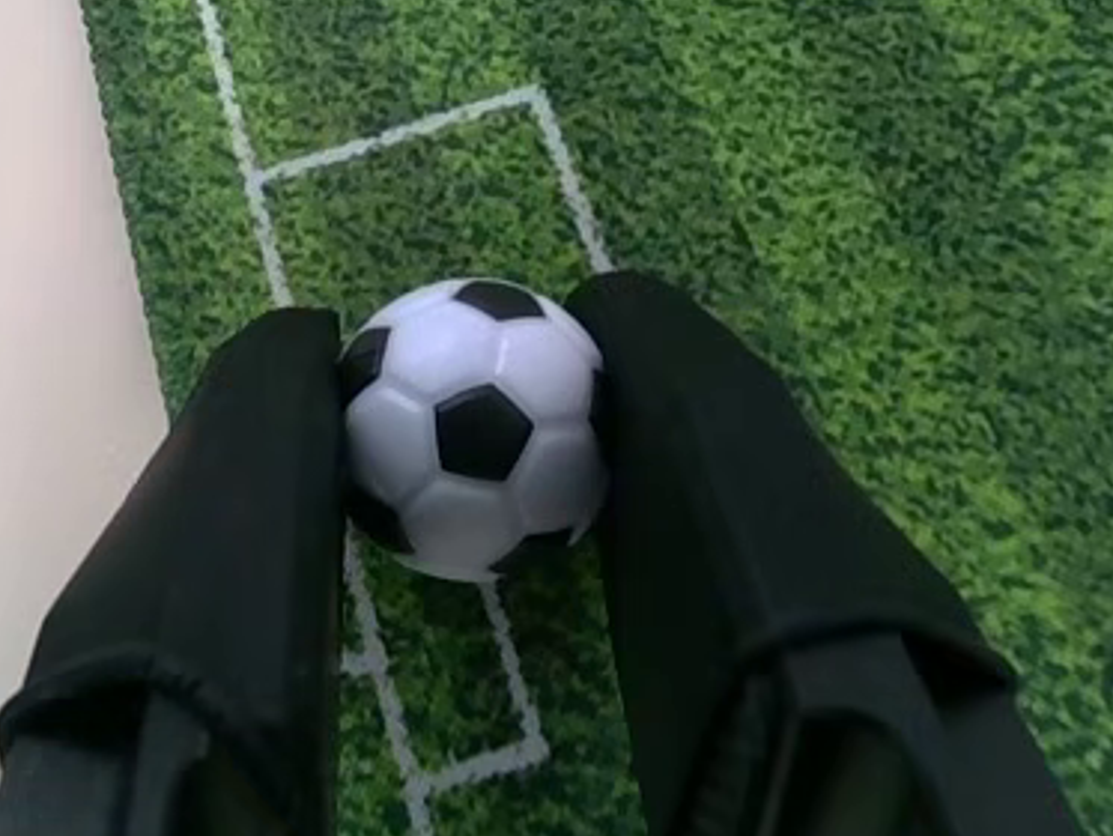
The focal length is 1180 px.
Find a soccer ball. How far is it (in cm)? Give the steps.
Position in the image: (475, 422)
Edges: (466, 280), (480, 582)
Size in the image = √((480 − 466)² + (582 − 280)²) = 302 px
Actual size ≈ 2.2 cm
Depth = focal length × actual size / size in the image = 1180 × 2.2 / 302 = 8.6 cm
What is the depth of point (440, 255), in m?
0.114
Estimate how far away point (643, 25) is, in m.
0.121
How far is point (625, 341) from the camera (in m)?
0.084
